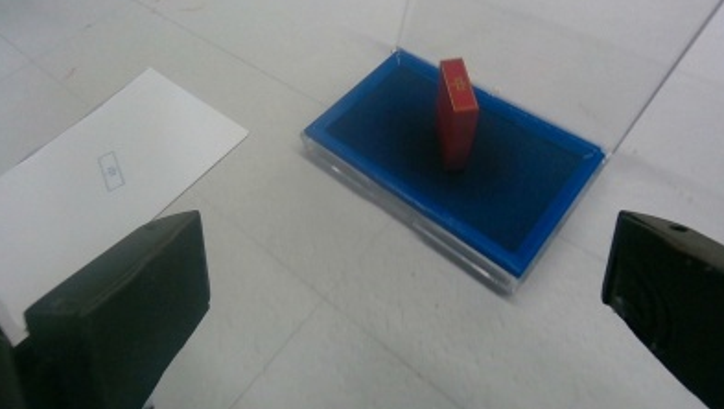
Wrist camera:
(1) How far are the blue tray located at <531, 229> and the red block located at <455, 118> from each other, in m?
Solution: 0.060 metres
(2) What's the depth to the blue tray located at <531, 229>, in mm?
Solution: 177 millimetres
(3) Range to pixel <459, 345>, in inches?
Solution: 6.7 inches
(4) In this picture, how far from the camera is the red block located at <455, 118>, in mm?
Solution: 167 millimetres
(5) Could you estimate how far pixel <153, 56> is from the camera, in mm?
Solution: 292 millimetres
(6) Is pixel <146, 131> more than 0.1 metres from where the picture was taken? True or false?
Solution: True
